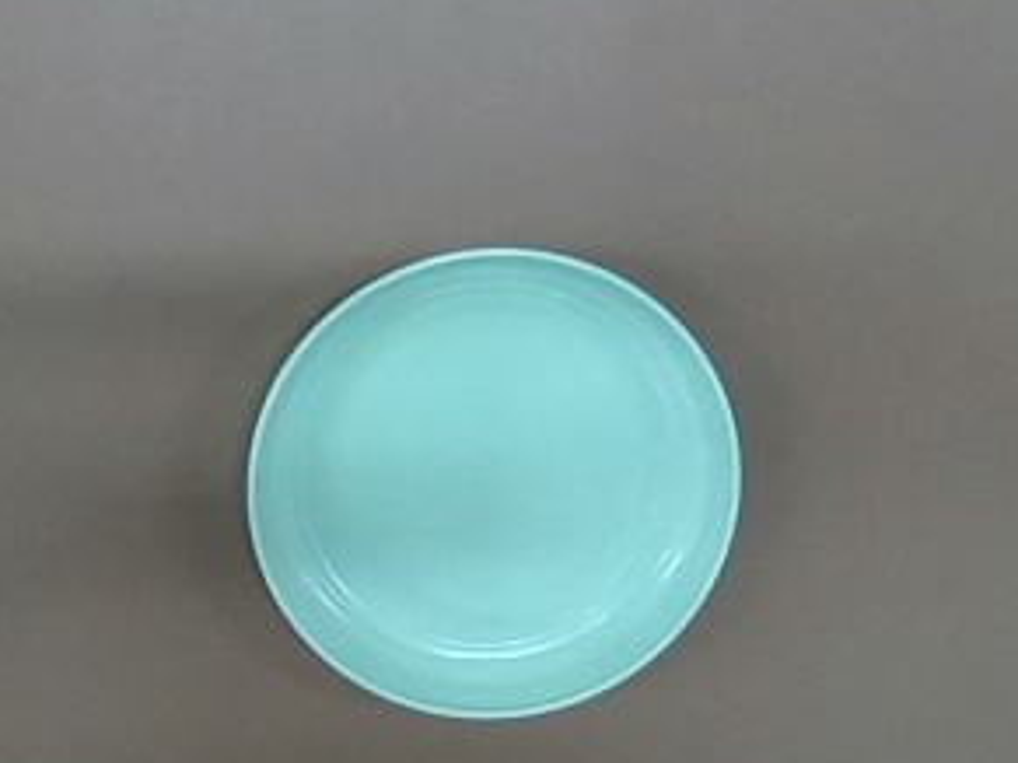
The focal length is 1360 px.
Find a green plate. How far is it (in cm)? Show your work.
Position in the image: (498, 463)
Edge pixels: (250, 483), (739, 483)
Size in the image = 739 - 250 = 489 px
Physical size ≈ 19.7 cm
Depth = focal length × physical size / size in the image = 1360 × 19.7 / 489 = 54.8 cm
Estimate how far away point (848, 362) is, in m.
0.565
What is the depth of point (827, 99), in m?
0.543
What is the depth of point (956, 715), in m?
0.599
